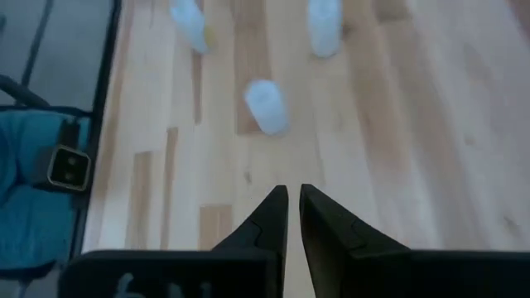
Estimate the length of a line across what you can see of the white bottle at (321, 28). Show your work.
Real span ~ 3.6 cm
Opposite edges: (308, 28), (341, 28)
Apparent span = 341 - 308 = 33 px
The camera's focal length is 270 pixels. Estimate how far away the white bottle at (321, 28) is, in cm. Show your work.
Distance = focal length * real span / apparent span = 270 * 3.6 / 33 = 29.5 cm
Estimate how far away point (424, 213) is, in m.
0.238
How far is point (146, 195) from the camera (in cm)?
30.6
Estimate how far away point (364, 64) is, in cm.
29.9
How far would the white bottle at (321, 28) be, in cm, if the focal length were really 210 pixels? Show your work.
Distance = focal length * real span / apparent span = 210 * 3.6 / 33 = 22.9 cm
